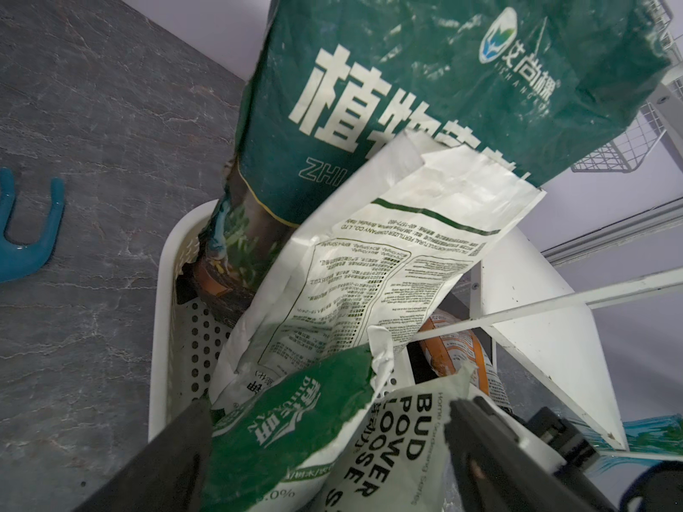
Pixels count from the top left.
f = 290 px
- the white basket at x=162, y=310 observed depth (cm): 19.7
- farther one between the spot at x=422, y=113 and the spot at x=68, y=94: spot at x=68, y=94
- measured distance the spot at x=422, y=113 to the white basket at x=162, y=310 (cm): 20.0
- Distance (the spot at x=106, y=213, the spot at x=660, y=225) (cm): 93.5
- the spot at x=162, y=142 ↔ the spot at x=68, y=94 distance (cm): 9.3
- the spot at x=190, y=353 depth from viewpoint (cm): 26.8
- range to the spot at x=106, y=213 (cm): 27.1
